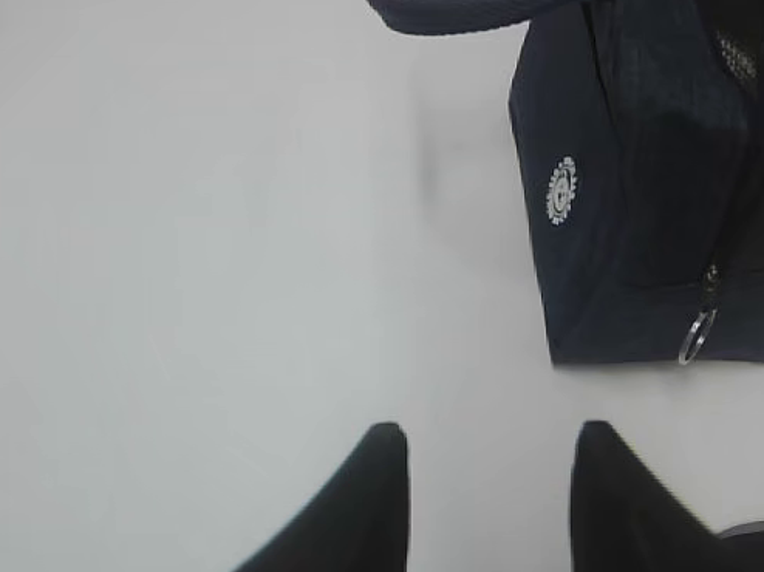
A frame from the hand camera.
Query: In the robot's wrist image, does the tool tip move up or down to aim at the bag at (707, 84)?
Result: Go up to aim at the bag at (707, 84).
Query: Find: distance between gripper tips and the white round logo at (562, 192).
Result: About 28.4 centimetres straight-line.
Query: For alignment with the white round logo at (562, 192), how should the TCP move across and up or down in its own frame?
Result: You'd move 4.1 centimetres to the right and 2.7 centimetres down.
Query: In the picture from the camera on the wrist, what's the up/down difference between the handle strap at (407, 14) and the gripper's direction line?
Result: A correction of 6.0 centimetres up.
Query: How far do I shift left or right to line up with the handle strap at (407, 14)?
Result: It's 3.3 centimetres to the left.
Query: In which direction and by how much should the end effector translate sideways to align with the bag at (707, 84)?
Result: 8.4 centimetres to the right.
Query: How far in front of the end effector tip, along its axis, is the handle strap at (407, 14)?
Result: 25.1 centimetres ahead.
